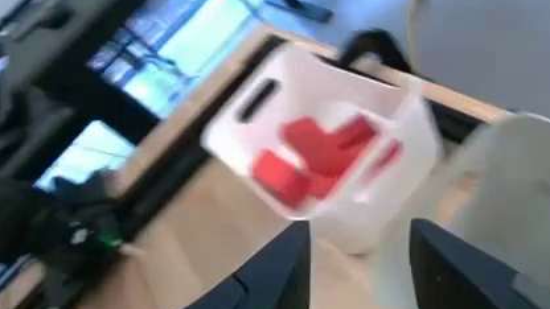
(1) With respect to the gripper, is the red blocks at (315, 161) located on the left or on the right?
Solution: left
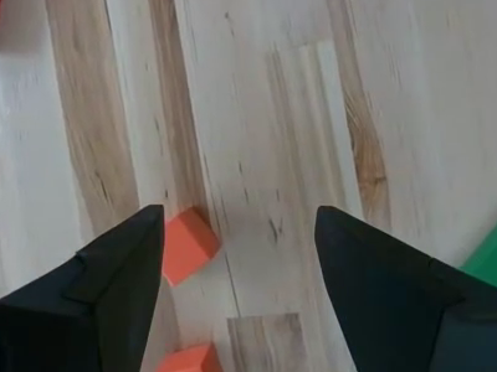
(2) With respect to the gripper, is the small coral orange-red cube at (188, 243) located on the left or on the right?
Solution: left
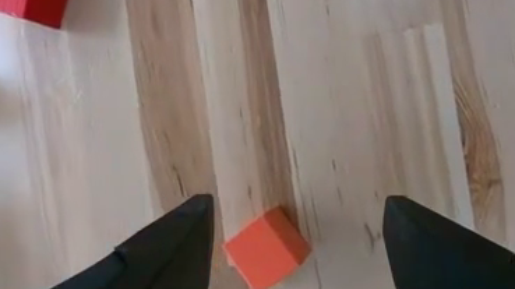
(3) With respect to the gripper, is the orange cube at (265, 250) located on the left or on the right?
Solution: left
